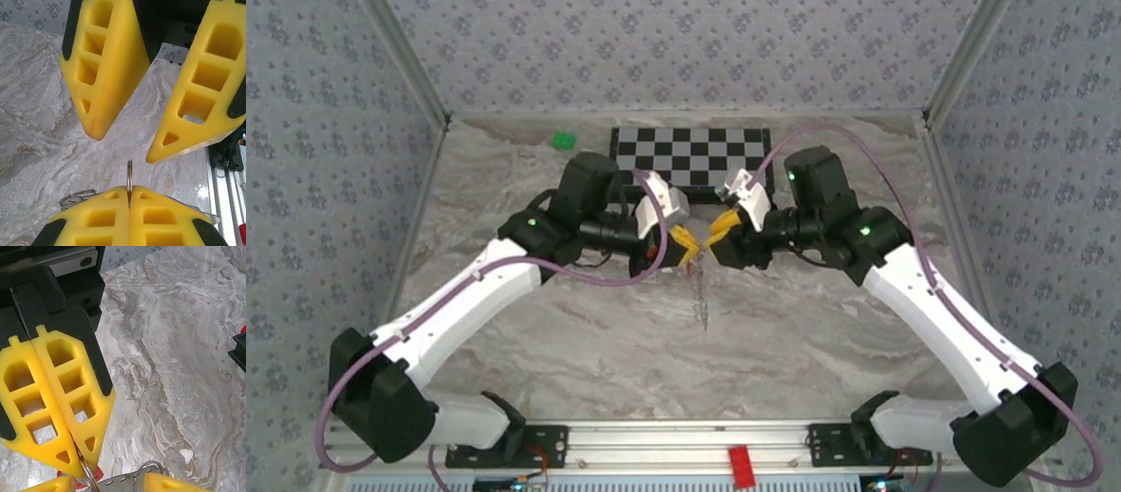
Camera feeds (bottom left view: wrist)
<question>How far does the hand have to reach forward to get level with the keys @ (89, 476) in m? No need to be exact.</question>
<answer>0.01</answer>
